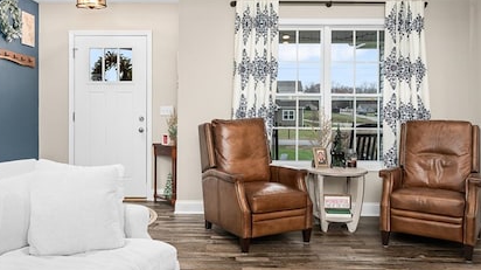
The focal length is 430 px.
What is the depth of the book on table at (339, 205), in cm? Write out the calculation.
Edges: (324, 204), (351, 204)
Actual span ≈ 26.2 cm
Apparent span = 351 − 324 = 27 px
Depth = focal length × actual span / apparent span = 430 × 26.2 / 27 = 417.3 cm
